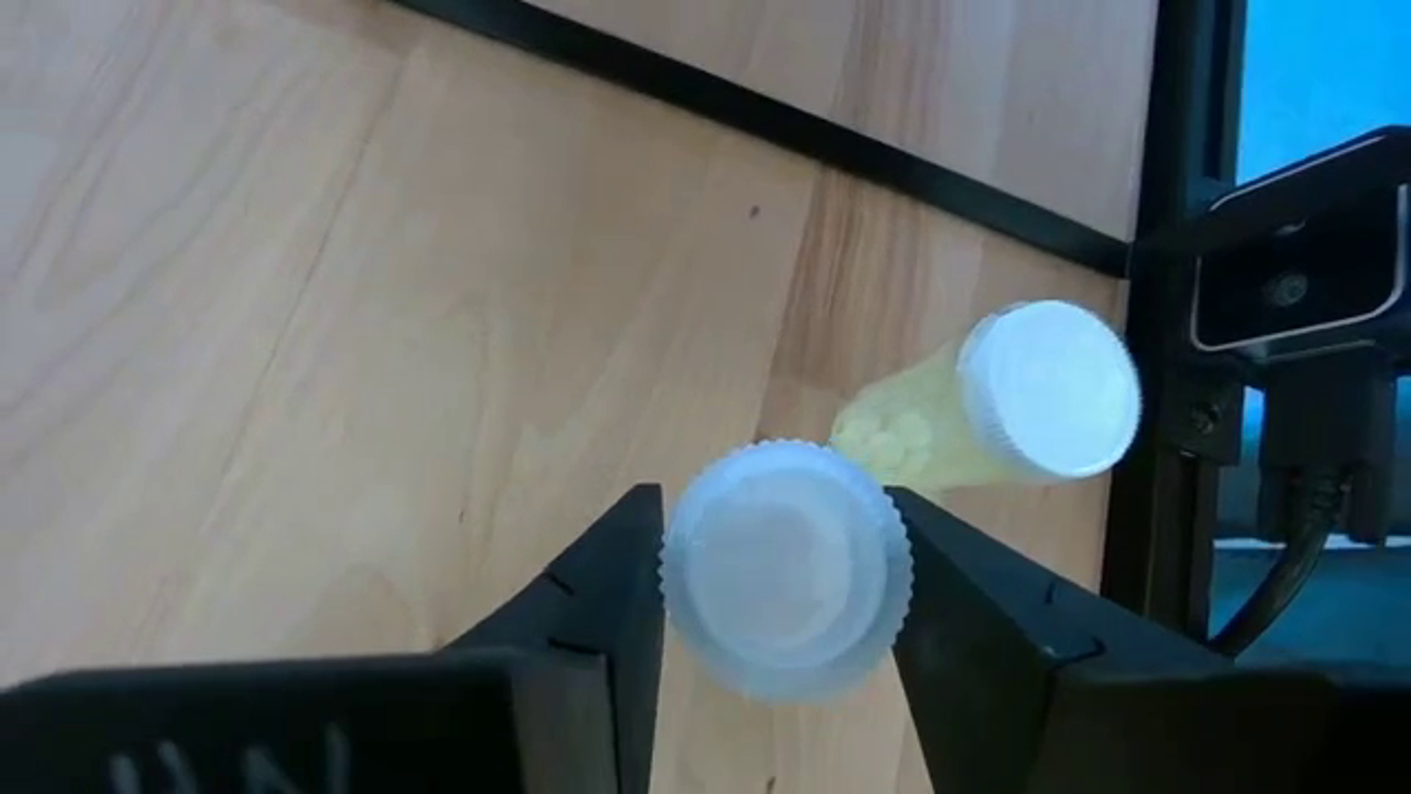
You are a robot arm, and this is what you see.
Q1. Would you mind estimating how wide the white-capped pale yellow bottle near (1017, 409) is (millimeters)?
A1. 23 millimeters

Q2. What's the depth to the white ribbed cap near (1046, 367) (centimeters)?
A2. 10.5 centimeters

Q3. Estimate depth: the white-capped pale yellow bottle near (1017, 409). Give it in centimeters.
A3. 10.3 centimeters

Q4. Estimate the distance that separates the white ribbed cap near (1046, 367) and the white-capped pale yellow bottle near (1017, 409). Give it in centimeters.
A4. 0.8 centimeters

